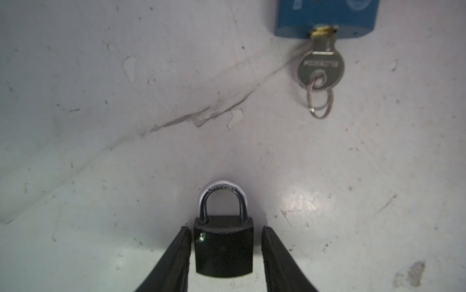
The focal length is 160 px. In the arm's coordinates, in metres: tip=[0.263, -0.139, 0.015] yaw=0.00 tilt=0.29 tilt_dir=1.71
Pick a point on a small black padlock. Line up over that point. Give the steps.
Small black padlock: at (223, 248)
Going straight down, the gripper lands at: (227, 238)
Offset right in the picture ~ -0.002 m
Offset up in the picture ~ 0.002 m
Picture right, in the arm's axes = (cos(yaw), sin(yaw)) = (cos(0.00), sin(0.00)) = (1.000, 0.000)
Picture up, in the arm's axes = (-sin(yaw), cos(yaw)) = (0.000, 1.000)
Move = offset right * picture right + offset up * picture up = -0.002 * (1.000, 0.000) + 0.002 * (0.000, 1.000) = (-0.002, 0.002) m
New position = tip + move = (0.263, -0.139) + (-0.002, 0.002) = (0.261, -0.137) m
Length of the move = sqrt((-0.002)**2 + 0.002**2) = 0.003 m
Lined up before moving (within 0.02 m)? 0.003 < 0.02, so yes
